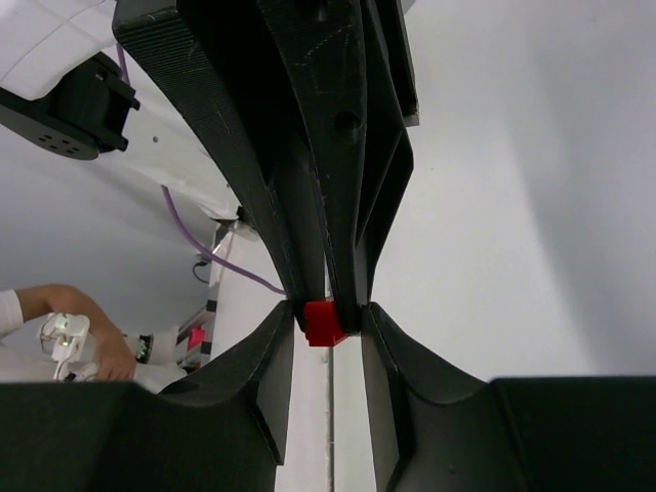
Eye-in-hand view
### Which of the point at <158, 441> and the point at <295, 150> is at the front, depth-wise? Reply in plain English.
The point at <158, 441> is closer.

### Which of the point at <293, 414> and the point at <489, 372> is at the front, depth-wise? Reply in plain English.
The point at <489, 372> is closer.

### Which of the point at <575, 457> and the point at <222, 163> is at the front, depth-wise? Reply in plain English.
The point at <575, 457> is closer.

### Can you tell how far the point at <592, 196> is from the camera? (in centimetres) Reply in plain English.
I'd say 30.2 cm.

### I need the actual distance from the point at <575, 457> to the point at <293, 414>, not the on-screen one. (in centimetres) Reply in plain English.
Looks like 59.0 cm.

